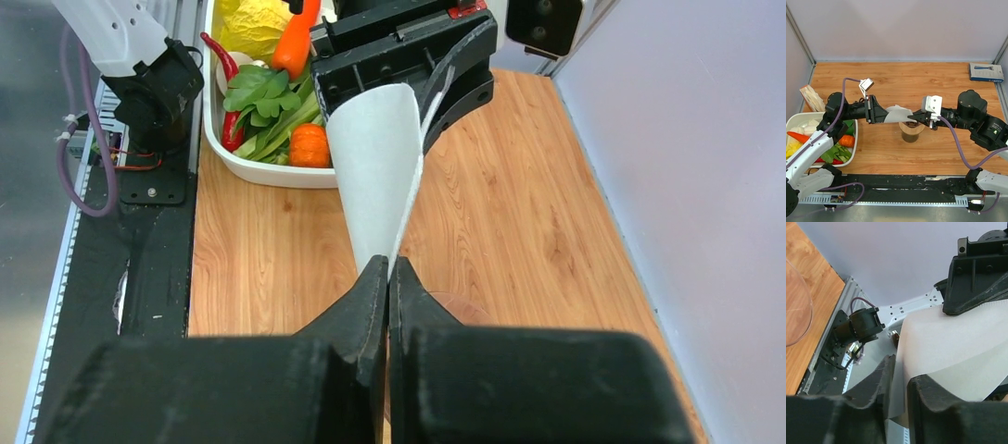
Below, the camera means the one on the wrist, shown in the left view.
Input: Along the approach axis only, how far from the fingertips to the paper near <377, 175>?
[A] 3.0cm
[B] 6.6cm
[C] 4.4cm
[D] 9.9cm
Output: [C] 4.4cm
